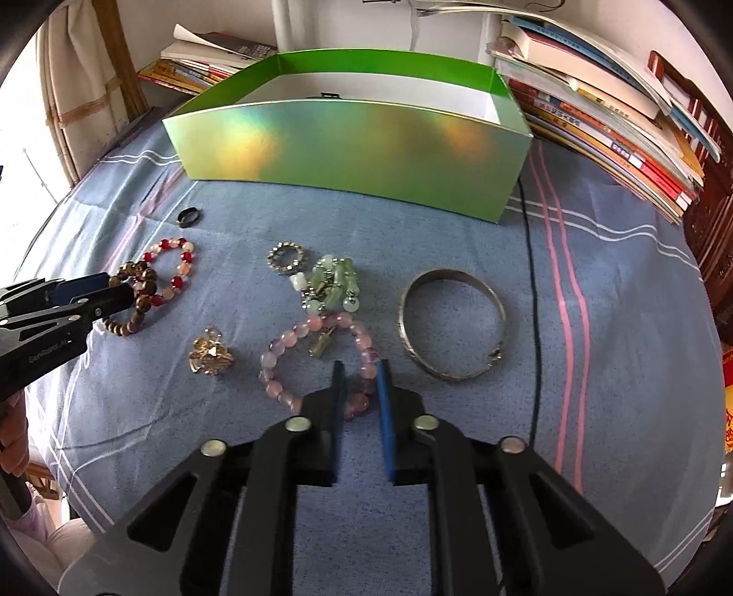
Operator: What is the true 3D distance from the point at (x=386, y=103) to the point at (x=549, y=412) in centimeters?
Robot: about 18.5 cm
Operator: At what distance from the camera does the point at (x=188, y=406) appear in centimeters?
Robot: about 12.1 cm
Operator: The point at (x=549, y=412) — depth in centimeters?
Robot: about 11.3 cm
